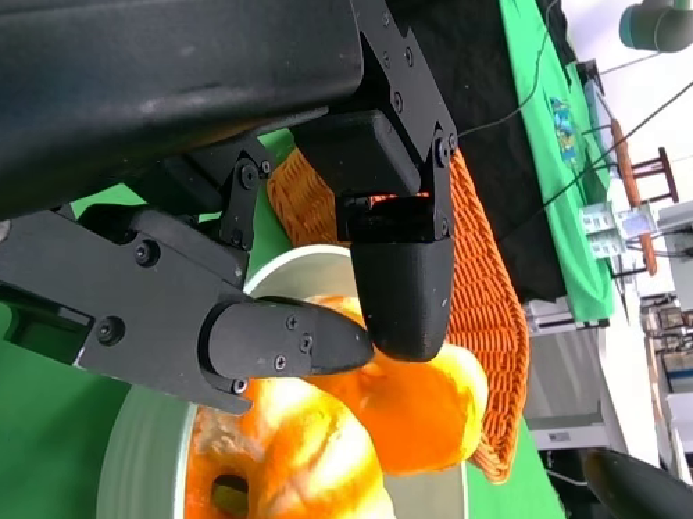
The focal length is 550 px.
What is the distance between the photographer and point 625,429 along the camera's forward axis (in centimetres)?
114.6

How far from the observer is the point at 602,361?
1.08 meters

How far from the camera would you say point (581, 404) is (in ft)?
4.18

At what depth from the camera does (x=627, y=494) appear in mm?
244

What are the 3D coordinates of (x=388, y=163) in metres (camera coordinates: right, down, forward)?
(0.010, -0.023, 0.129)

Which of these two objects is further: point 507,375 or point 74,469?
point 507,375

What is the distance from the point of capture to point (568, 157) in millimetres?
951

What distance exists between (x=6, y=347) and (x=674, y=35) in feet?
4.71

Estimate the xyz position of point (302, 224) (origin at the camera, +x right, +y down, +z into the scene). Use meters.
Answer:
(-0.030, -0.024, 0.373)

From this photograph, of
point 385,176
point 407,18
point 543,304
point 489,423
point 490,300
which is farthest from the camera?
point 543,304

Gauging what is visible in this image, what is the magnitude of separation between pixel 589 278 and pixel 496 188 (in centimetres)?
24.3

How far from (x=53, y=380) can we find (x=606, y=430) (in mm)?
1241

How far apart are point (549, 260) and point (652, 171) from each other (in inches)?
14.80

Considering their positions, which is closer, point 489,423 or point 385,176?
point 385,176

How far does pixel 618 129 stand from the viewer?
1244 mm

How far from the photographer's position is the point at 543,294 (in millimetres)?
1044

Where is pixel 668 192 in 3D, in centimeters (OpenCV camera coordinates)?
(74.6, -15.6, 121.5)

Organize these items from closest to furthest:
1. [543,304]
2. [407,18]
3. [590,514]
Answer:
1. [407,18]
2. [543,304]
3. [590,514]

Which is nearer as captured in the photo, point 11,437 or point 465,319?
point 11,437

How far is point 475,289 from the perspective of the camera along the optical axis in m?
0.50

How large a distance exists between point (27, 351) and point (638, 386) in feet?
4.78

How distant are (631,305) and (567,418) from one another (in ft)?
1.43

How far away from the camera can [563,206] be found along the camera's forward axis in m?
0.95
